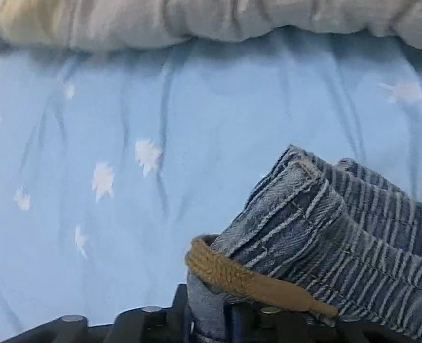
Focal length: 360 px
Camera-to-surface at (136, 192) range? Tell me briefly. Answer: 271 millimeters or so.
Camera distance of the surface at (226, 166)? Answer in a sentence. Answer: I'd say 246 millimeters.
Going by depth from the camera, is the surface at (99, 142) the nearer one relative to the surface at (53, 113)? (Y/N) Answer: Y
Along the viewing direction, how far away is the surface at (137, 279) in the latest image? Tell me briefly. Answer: Approximately 245 millimeters.
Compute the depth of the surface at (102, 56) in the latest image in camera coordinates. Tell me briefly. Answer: Roughly 353 millimeters.
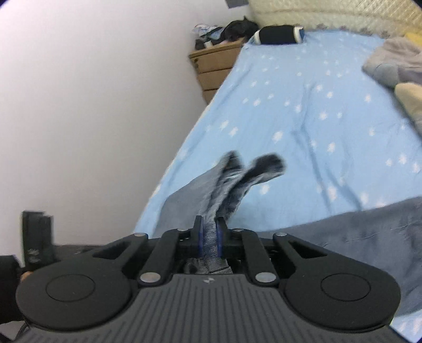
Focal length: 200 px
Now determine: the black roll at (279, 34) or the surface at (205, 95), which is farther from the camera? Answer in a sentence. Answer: The surface at (205, 95) lies farther out.
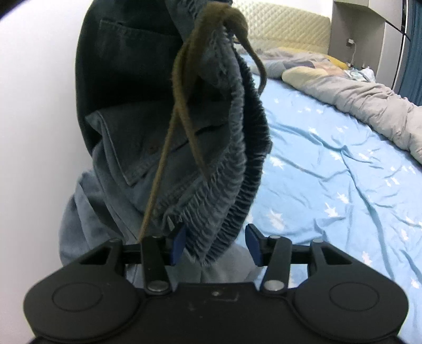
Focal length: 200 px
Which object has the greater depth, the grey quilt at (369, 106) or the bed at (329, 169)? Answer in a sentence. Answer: The more distant is the grey quilt.
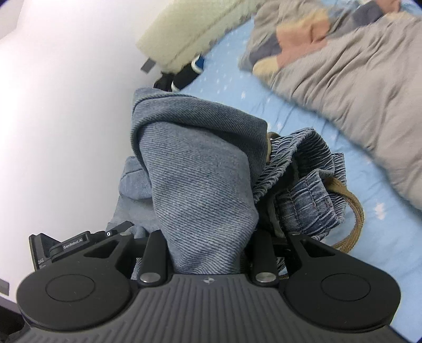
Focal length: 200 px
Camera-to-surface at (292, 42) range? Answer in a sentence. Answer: Its depth is about 535 millimeters.
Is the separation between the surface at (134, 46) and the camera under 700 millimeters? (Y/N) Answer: N
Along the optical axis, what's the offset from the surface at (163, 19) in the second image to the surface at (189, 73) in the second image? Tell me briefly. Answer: Around 314 millimeters, I think.
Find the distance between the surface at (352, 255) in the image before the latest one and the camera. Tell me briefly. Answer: Somewhere near 236 millimeters.
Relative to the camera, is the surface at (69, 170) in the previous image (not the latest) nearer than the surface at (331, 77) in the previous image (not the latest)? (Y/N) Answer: N
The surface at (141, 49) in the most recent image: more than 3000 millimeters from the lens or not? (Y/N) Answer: N
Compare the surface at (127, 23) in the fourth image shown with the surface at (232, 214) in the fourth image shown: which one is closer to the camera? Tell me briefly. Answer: Closer: the surface at (232, 214) in the fourth image shown
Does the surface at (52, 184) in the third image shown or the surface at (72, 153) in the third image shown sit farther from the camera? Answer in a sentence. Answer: My answer is the surface at (72, 153) in the third image shown.
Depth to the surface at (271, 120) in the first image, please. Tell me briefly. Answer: Somewhere near 243 millimeters.
